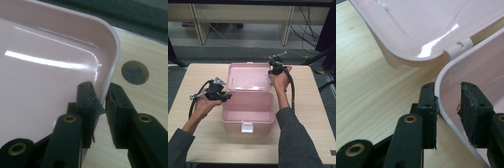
point-to-point distance pixel column 415, row 133–pixel column 365, row 118 (centimetres): 17
proximity winner pixel column 415, row 133 vs pixel column 365, row 118: pixel column 415, row 133
pixel column 373, row 127 or pixel column 365, row 40 farther away: pixel column 365, row 40
distance camera to pixel column 479, row 122 (centimetres): 7
pixel column 502, row 85 depth (centimetres): 21
pixel column 346, row 114 observed depth (centimetres): 22
